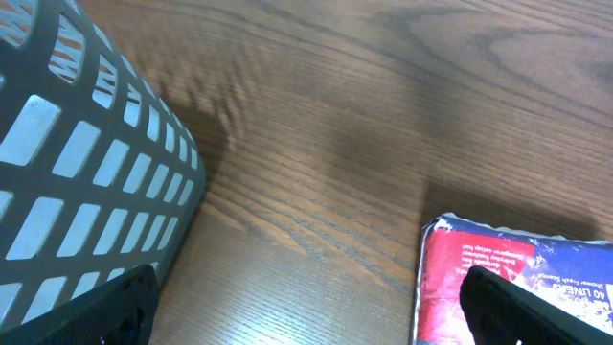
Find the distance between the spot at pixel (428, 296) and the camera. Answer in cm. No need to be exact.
Measured from the camera, the spot at pixel (428, 296) is 21 centimetres away.
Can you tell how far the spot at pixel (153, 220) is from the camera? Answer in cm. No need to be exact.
Relative to the camera, the spot at pixel (153, 220) sits at a depth of 21 centimetres.
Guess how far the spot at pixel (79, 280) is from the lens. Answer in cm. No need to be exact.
The z-distance from the camera to the spot at pixel (79, 280) is 16 centimetres.
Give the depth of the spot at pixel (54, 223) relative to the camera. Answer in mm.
Looking through the camera, the spot at pixel (54, 223) is about 133 millimetres away.
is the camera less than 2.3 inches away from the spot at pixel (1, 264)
Nope
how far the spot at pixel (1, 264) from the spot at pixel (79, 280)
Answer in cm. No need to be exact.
Measured in 3D, the distance from the spot at pixel (1, 264) to the spot at pixel (79, 280) is 5 centimetres.
